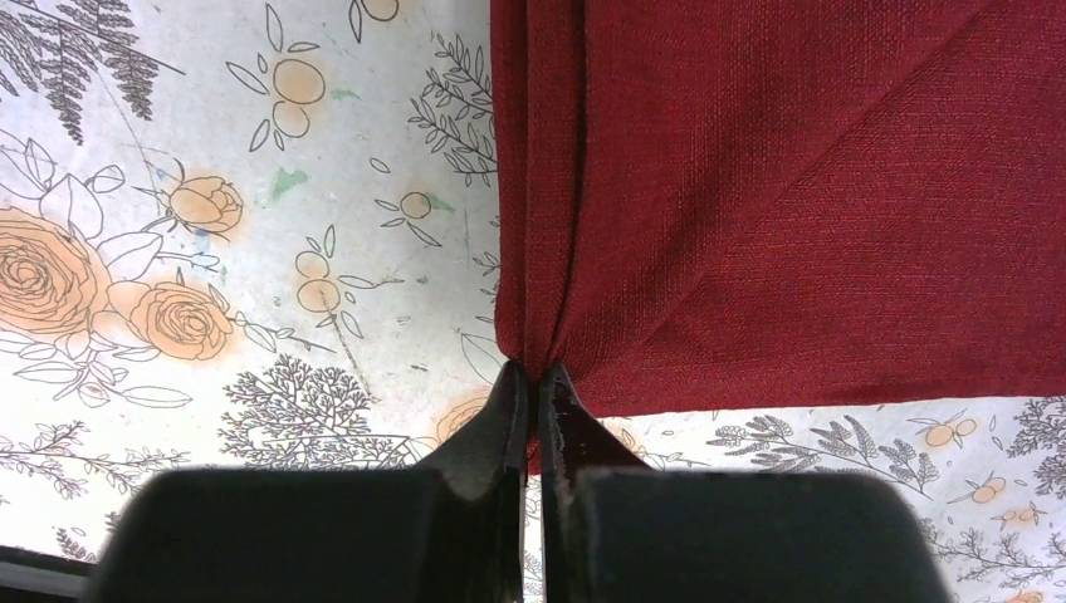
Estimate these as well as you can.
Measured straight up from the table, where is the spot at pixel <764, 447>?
About 0.0 cm.
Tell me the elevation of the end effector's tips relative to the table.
About 3.1 cm.
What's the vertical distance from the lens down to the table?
About 15.8 cm.
